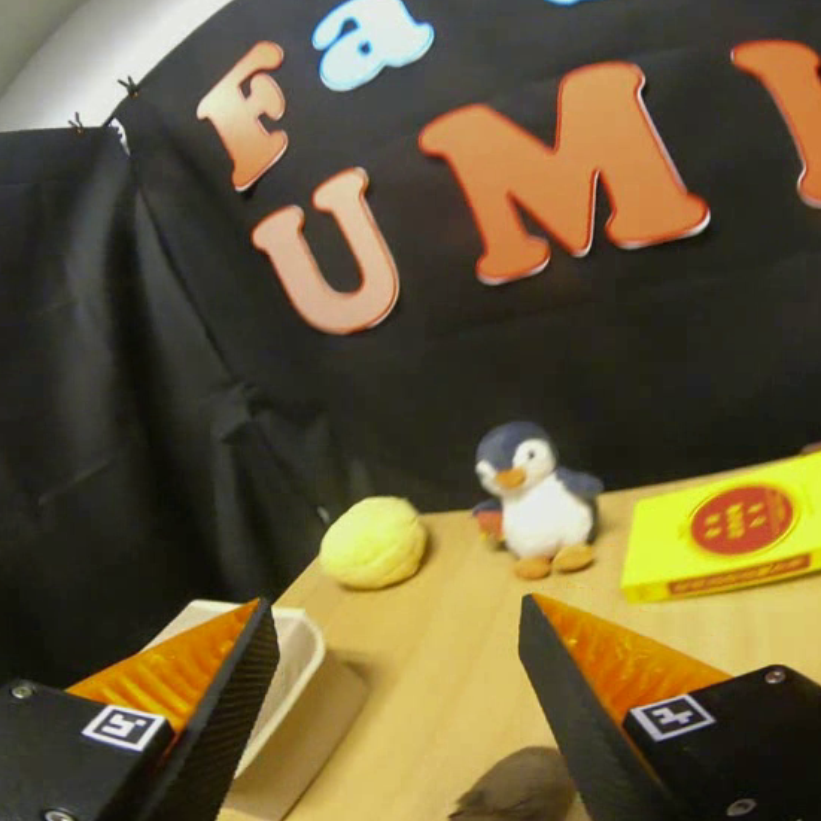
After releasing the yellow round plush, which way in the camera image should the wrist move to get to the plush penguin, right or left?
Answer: right
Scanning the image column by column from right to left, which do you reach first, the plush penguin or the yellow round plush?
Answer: the plush penguin
